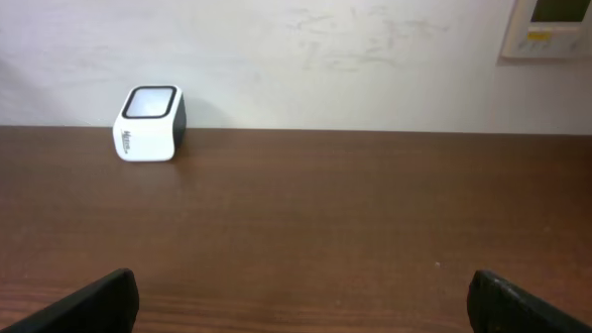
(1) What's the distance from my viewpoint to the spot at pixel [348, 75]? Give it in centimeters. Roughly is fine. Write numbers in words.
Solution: fifty-seven centimetres
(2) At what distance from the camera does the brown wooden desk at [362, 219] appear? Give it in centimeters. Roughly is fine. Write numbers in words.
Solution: thirty-nine centimetres
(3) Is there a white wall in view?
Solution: yes
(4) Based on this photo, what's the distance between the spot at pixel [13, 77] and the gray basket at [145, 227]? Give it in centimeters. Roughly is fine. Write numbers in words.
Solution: no gray basket visible
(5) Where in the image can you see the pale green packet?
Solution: no pale green packet in this image
